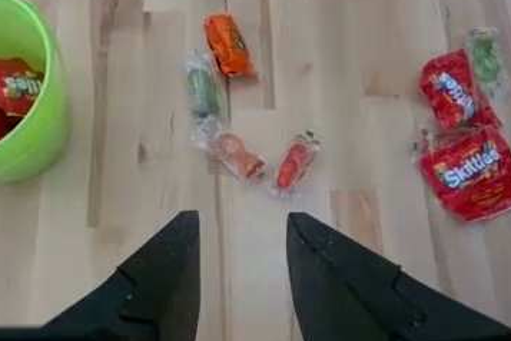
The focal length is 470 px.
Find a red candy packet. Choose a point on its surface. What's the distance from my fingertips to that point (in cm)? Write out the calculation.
Where the fingertips would meet: at (246, 231), depth ≈ 11.0 cm
Red candy packet: at (471, 169), depth ≈ 41.4 cm
Ahead = object depth - fingertip depth = 41.4 - 11.0 = 30.4 cm
Right of the fingertips ≈ 23.1 cm
Down from the fingertips ≈ -0.2 cm
Distance = sqrt(ahead^2 + right^2 + down^2) = sqrt(30.4^2 + 23.1^2 + (-0.2)^2) = 38.2 cm
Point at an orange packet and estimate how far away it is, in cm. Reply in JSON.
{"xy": [222, 33], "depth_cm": 45.4}
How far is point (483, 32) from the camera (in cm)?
45.9
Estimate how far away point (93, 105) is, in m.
0.45
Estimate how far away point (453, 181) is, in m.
0.41
